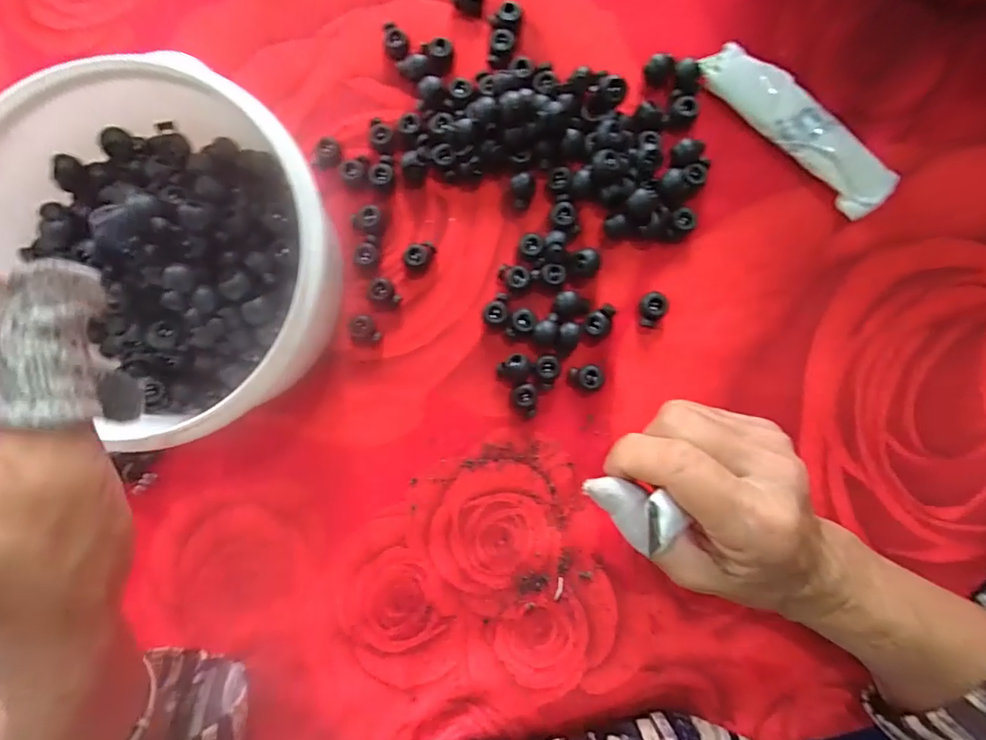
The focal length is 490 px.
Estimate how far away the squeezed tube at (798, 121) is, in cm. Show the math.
Edges: (716, 52), (882, 204)
Actual span ~ 11.9 cm
Span in the image = sqrt((882 - 716)**2 + (204 - 52)**2) = 225 px
Distance = focal length * actual span / span in the image = 490 * 11.9 / 225 = 25.9 cm
